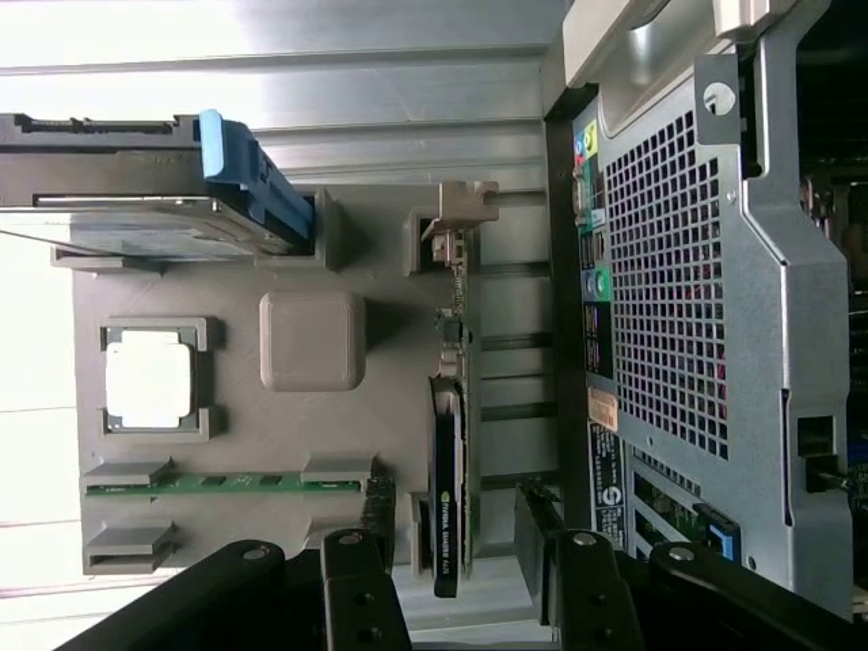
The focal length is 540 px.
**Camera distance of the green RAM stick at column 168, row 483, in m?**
0.273

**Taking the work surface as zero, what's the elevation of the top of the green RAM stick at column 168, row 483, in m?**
0.020

